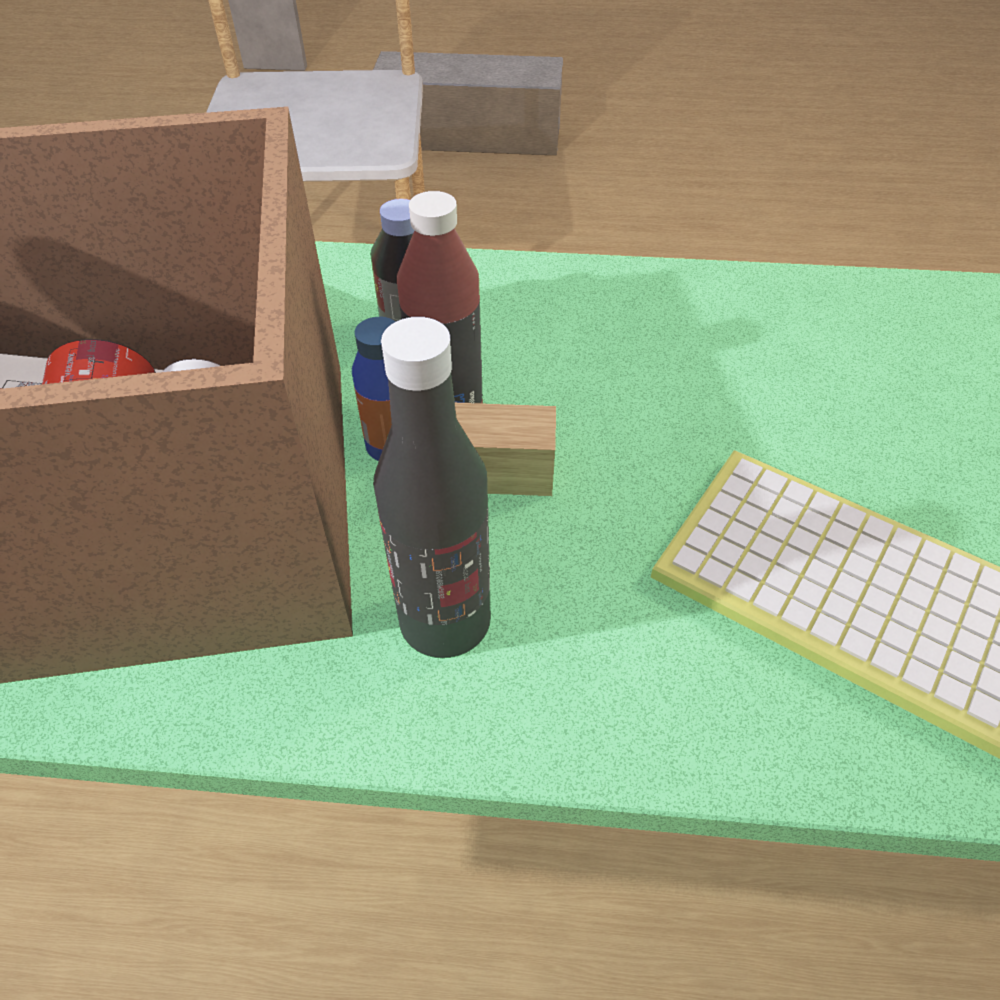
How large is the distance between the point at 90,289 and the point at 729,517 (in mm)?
478

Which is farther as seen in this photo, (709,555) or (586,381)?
(586,381)

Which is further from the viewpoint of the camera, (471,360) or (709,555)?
(471,360)

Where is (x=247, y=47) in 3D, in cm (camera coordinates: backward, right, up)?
(-283.5, -85.2, 152.6)

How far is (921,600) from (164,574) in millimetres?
459

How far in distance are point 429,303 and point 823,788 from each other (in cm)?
38.2

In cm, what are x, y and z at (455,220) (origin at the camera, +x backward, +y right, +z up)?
(-53.8, -2.8, 17.9)

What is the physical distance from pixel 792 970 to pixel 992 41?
324.8cm

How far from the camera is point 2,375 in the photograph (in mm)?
579

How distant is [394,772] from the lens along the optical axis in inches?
18.98

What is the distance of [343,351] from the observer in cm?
71.8

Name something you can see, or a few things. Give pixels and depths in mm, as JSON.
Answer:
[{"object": "bottle", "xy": [444, 288], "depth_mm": 554}]

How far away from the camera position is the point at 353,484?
0.622m

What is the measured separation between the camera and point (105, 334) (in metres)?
0.628

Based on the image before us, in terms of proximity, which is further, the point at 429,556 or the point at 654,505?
the point at 654,505

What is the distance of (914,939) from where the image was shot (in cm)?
114.9

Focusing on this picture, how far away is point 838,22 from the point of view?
3.118m

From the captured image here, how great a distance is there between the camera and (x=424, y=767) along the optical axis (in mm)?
484
